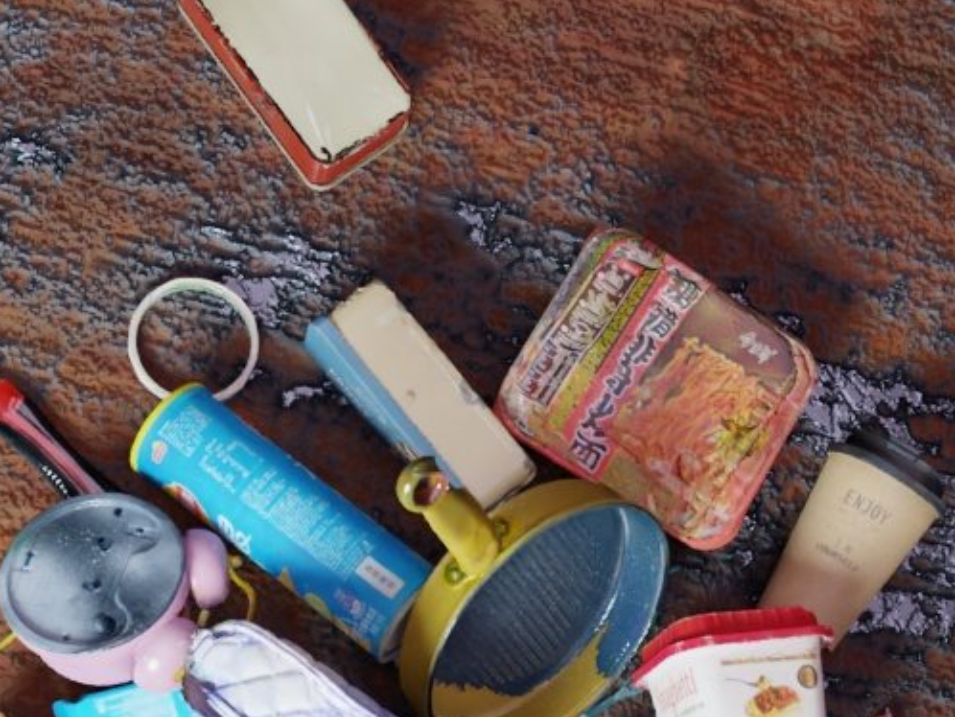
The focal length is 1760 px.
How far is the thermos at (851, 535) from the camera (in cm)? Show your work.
Edges: (894, 440), (766, 608)
Real span parallel to the image plane ~ 14.5 cm
Span in the image = sqrt((894 - 766)**2 + (608 - 440)**2) = 211 px
Depth = focal length * real span / span in the image = 1760 * 14.5 / 211 = 120.9 cm
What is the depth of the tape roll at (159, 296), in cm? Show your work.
Edges: (126, 339), (260, 339)
Real span parallel to the image plane ~ 9.0 cm
Span in the image = 260 - 126 = 134 px
Depth = focal length * real span / span in the image = 1760 * 9.0 / 134 = 118.2 cm
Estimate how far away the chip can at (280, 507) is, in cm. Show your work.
Edges: (149, 413), (406, 615)
Real span parallel to the image plane ~ 20.8 cm
Span in the image = sqrt((406 - 149)**2 + (615 - 413)**2) = 327 px
Depth = focal length * real span / span in the image = 1760 * 20.8 / 327 = 112.0 cm
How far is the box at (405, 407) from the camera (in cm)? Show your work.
Edges: (334, 307), (498, 502)
Real span parallel to the image plane ~ 16.8 cm
Span in the image = sqrt((498 - 334)**2 + (502 - 307)**2) = 255 px
Depth = focal length * real span / span in the image = 1760 * 16.8 / 255 = 116.0 cm
